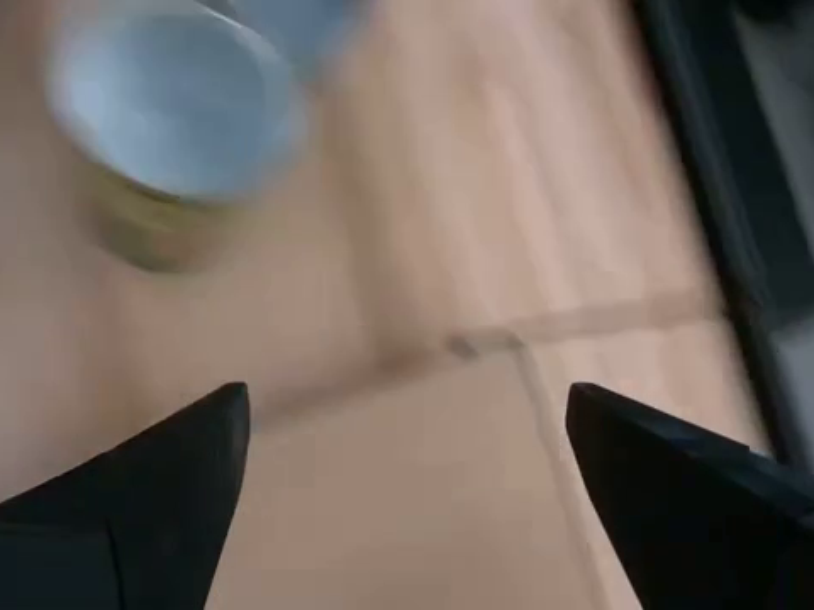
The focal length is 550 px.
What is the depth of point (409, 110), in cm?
31.2
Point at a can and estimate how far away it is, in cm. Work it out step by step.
Pixel: (172, 83)
Edge pixels: (85, 160), (293, 83)
Size in pixels = sqrt((293 - 85)^2 + (160 - 83)^2) = 222 px
Real size: about 6.8 cm
Depth = focal length * real size / size in pixels = 550 * 6.8 / 222 = 16.8 cm
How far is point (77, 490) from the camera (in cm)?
6.4
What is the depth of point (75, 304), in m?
0.228
